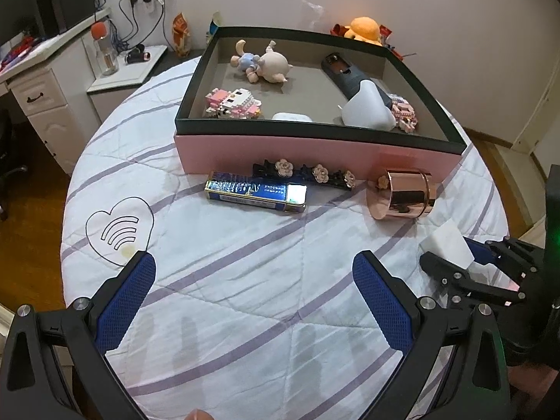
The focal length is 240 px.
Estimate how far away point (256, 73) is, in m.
0.284
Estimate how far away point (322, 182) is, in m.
0.190
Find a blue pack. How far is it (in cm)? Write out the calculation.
Pixel: (255, 192)
Edge pixels: (205, 184), (305, 200)
Apparent span = √((305 - 205)² + (200 - 184)²) = 101 px
Physical span ≈ 7.9 cm
Depth = focal length · physical span / apparent span = 240 · 7.9 / 101 = 18.8 cm
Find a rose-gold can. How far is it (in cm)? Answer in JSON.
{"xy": [403, 196], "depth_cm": 15.9}
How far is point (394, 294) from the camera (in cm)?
7.0
